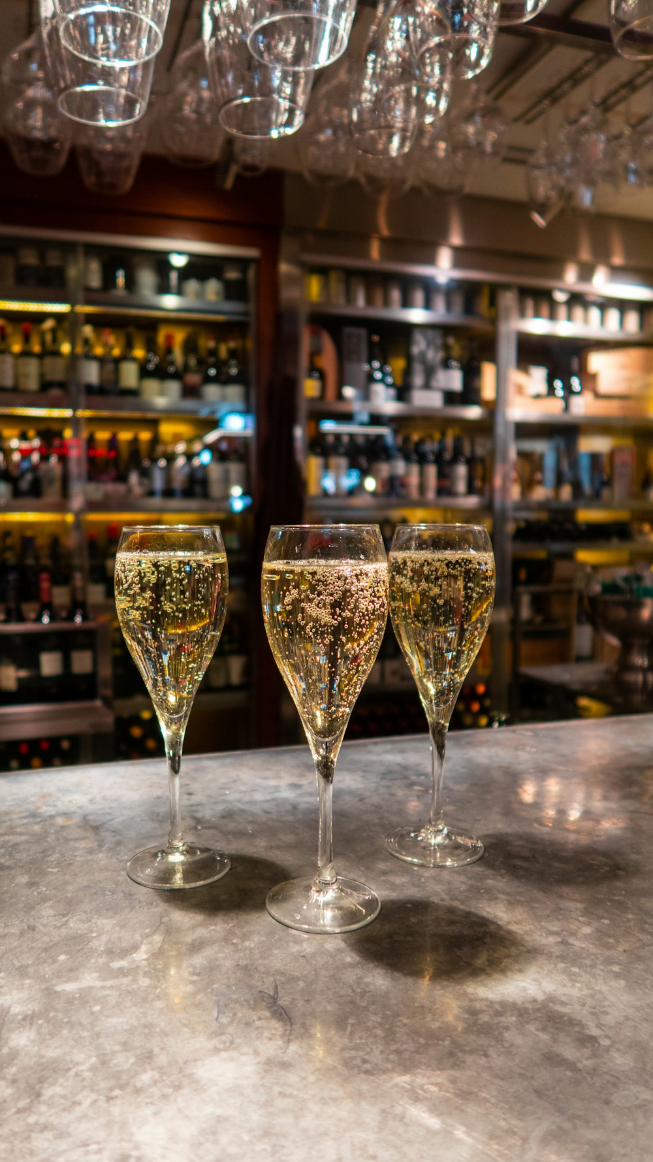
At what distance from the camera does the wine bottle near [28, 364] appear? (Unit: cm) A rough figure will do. 486 centimetres.
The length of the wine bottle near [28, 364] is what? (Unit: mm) 290 millimetres.
